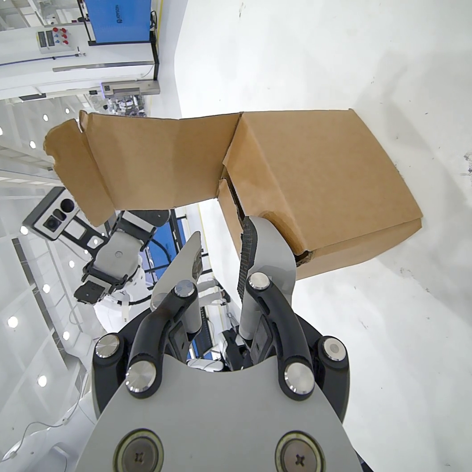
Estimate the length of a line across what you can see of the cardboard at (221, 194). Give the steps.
Physical span: about 18.2 cm
Edges: (73, 195), (410, 193)
Apparent span = sqrt((410 - 73)^2 + (195 - 193)^2) = 337 px
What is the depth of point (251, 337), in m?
0.093
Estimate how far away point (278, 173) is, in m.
0.101
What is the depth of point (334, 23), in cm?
13.6
